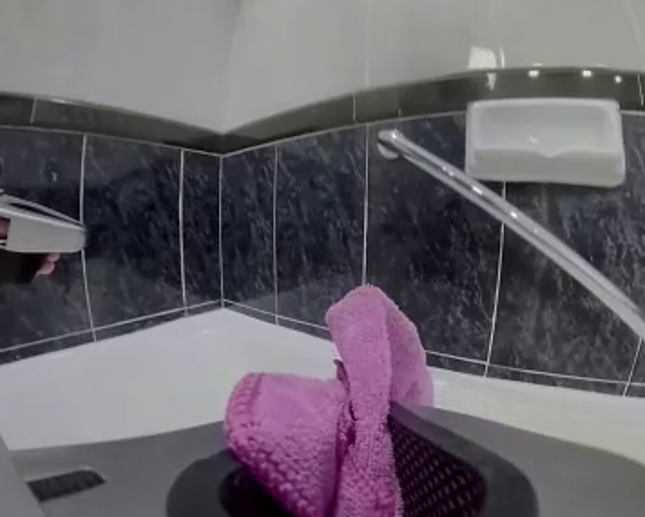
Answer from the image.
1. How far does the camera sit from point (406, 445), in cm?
approximately 7.6 cm
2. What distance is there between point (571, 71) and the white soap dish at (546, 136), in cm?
approximately 12.7 cm
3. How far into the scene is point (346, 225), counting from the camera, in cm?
approximately 50.5 cm
